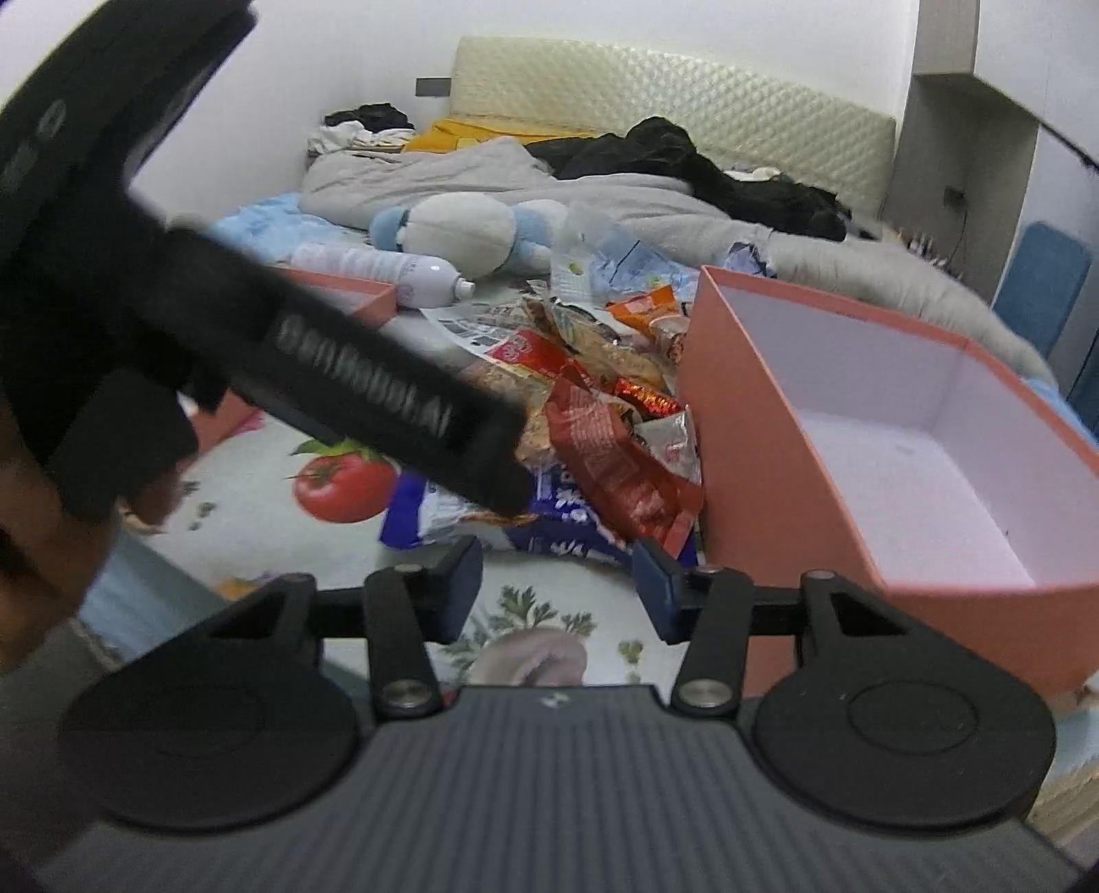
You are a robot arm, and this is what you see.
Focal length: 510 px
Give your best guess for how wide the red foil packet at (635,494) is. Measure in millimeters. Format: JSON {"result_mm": 40}
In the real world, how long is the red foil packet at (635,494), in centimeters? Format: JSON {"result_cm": 11.0}
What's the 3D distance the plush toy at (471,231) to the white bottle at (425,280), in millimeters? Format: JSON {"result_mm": 83}
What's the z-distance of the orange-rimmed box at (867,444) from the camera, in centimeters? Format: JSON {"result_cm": 41.3}
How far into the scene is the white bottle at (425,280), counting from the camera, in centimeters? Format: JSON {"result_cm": 50.2}
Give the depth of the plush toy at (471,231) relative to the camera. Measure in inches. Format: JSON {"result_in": 20.9}
